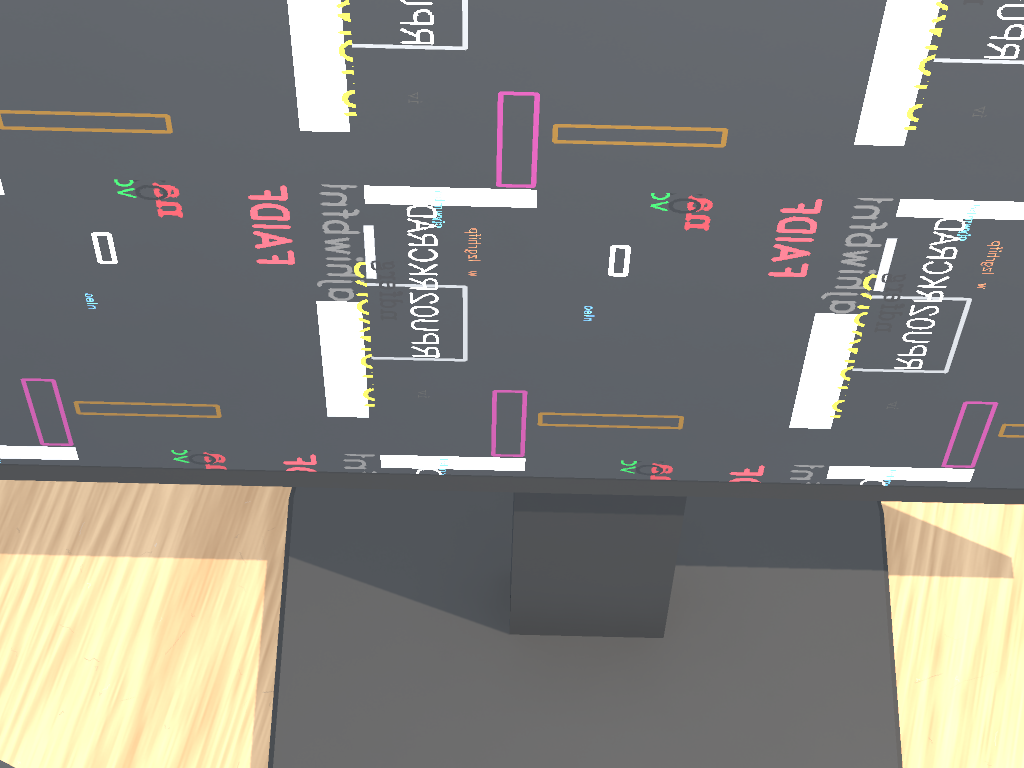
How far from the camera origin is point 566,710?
32.42 inches

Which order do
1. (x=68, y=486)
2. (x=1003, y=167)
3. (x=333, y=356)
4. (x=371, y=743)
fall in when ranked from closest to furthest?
(x=1003, y=167) → (x=333, y=356) → (x=371, y=743) → (x=68, y=486)

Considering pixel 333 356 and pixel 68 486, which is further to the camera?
pixel 68 486

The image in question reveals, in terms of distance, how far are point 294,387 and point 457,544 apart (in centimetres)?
19.2

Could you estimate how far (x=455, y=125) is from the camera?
1.884 ft

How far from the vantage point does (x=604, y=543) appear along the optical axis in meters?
0.779

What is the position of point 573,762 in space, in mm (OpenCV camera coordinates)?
(21, 131, 813)

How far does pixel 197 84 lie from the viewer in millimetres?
563

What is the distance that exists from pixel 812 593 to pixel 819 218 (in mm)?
274

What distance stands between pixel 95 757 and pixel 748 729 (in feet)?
0.749

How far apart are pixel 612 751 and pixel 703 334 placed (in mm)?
217

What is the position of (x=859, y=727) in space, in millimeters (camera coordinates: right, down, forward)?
(121, 120, 822)

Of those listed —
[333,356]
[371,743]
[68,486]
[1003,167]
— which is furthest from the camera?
[68,486]

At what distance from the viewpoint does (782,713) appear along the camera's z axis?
2.705 ft

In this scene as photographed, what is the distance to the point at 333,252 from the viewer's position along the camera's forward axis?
2.038 feet

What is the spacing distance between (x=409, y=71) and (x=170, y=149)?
0.224 feet

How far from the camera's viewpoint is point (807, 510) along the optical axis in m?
0.867

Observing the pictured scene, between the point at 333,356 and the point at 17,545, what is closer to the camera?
the point at 333,356

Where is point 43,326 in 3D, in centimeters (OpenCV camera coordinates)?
(-13.0, -1.6, 65.4)

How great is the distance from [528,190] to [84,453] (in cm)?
19.2

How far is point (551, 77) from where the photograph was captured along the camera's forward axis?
558 mm

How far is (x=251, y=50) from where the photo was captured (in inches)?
21.72
